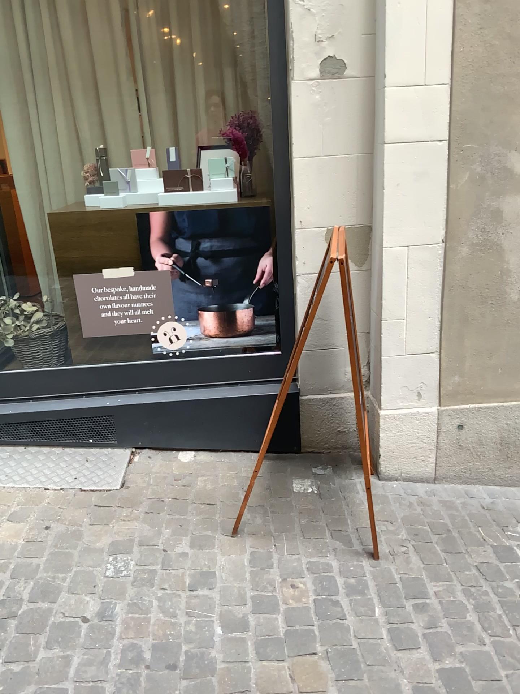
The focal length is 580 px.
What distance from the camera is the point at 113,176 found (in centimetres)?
289

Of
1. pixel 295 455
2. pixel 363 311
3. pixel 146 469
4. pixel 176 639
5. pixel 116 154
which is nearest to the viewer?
pixel 176 639

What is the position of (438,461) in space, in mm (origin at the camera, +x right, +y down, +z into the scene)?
(841, 567, 2691)

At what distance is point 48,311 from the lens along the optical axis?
3217 millimetres

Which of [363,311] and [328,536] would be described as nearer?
[328,536]

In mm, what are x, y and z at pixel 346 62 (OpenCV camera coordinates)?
(353, -1111, 2311)

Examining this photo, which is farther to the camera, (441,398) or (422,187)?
(441,398)

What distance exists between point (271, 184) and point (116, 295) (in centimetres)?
86

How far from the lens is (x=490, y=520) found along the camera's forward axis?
245 centimetres

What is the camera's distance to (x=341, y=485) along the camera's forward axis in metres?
2.62

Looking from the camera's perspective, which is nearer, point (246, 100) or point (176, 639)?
point (176, 639)

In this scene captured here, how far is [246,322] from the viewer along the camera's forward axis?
2.72 m

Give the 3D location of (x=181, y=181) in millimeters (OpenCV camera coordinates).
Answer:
(-379, -772, 2820)

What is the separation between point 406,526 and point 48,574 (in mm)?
1399

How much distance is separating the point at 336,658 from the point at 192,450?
1.26 metres

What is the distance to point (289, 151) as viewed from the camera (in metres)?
2.42

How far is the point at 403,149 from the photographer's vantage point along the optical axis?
2.27 metres

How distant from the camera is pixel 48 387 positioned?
274cm

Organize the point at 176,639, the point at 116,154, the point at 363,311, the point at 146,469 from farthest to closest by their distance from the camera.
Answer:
the point at 116,154 > the point at 146,469 > the point at 363,311 > the point at 176,639

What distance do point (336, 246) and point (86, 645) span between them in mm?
1515

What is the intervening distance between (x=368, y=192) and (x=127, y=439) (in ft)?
5.24

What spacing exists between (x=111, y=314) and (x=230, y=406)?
2.34ft

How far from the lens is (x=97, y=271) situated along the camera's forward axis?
2.69m
